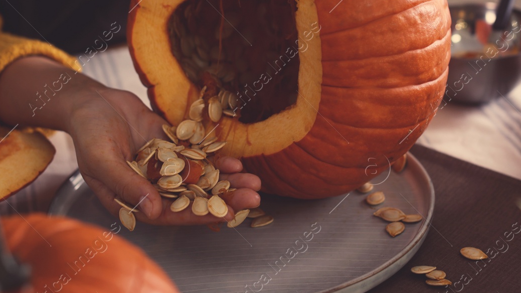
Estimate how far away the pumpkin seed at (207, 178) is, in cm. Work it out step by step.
Edge pixels: (196, 184), (219, 172)
Real size ≈ 2.8 cm
Size in pixels = √((219 − 196)² + (184 − 172)²) = 26 px
Focal length ≈ 620 px
Depth = focal length × real size ÷ size in pixels = 620 × 2.8 ÷ 26 = 66.8 cm
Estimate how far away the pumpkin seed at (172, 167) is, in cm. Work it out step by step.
Edge pixels: (161, 166), (184, 166)
Real size ≈ 2.5 cm
Size in pixels = 184 − 161 = 23 px
Depth = focal length × real size ÷ size in pixels = 620 × 2.5 ÷ 23 = 67.4 cm
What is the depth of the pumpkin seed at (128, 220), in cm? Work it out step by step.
Edge pixels: (121, 207), (133, 230)
Real size ≈ 2.6 cm
Size in pixels = √((133 − 121)² + (230 − 207)²) = 26 px
Depth = focal length × real size ÷ size in pixels = 620 × 2.6 ÷ 26 = 62.0 cm
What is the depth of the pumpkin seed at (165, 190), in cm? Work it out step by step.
Edge pixels: (155, 187), (186, 188)
Real size ≈ 3.3 cm
Size in pixels = √((186 − 155)² + (188 − 187)²) = 31 px
Depth = focal length × real size ÷ size in pixels = 620 × 3.3 ÷ 31 = 66.0 cm
